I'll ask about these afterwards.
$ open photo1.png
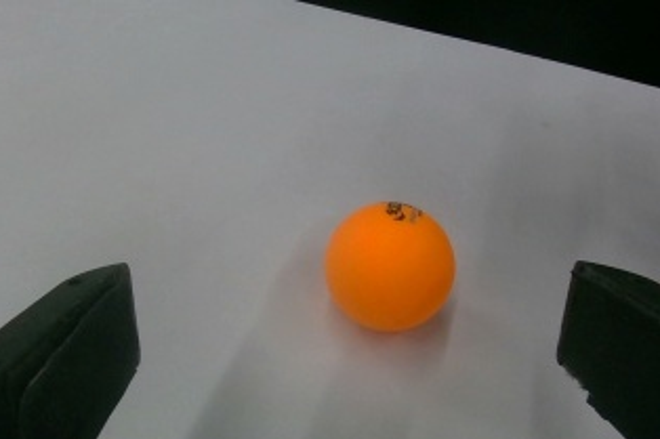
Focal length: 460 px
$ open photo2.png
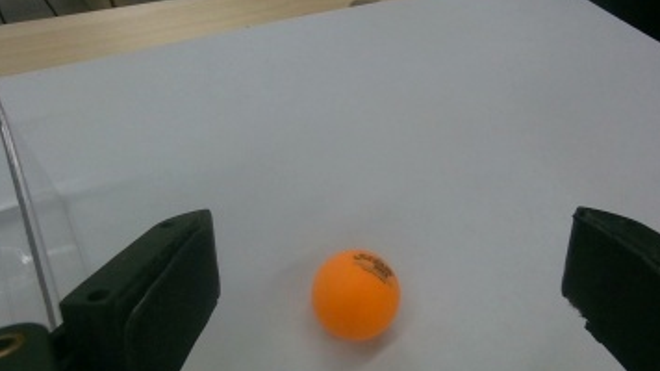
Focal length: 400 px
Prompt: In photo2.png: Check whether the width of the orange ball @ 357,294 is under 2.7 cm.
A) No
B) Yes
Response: A

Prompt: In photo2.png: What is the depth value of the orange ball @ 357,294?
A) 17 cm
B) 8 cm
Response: A

